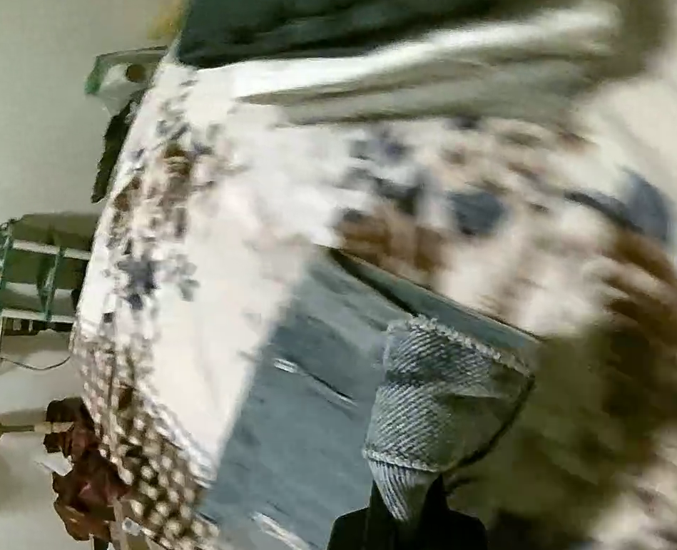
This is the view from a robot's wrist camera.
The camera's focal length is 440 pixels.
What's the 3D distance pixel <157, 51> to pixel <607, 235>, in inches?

Around 65.4 in, point to point.

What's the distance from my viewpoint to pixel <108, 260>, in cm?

77.2 cm from the camera.

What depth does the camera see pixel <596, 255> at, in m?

Pixel <596, 255> sits about 0.169 m away.

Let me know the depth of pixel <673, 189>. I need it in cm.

It's about 14.7 cm away.

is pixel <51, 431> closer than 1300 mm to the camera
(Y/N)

N.

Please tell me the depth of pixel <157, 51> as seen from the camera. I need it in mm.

I'd estimate 1370 mm.

